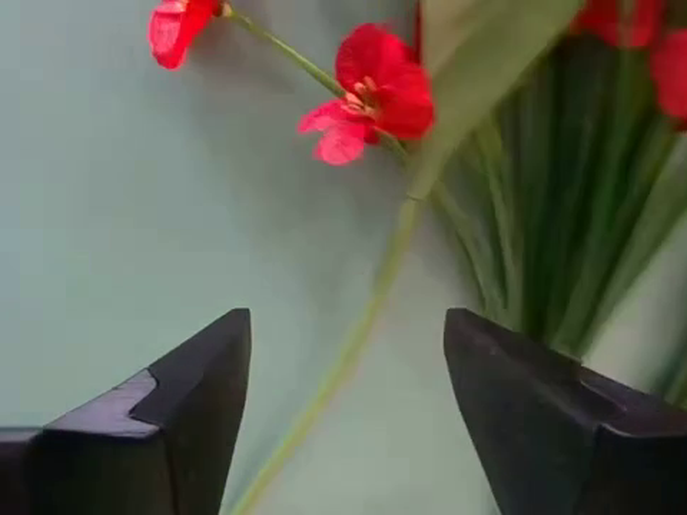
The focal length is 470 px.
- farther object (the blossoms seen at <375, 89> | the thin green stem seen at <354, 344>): the thin green stem
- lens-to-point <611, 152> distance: 4.9 in
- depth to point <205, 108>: 4.9 in
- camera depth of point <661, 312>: 5.9 in
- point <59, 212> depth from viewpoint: 5.3 in
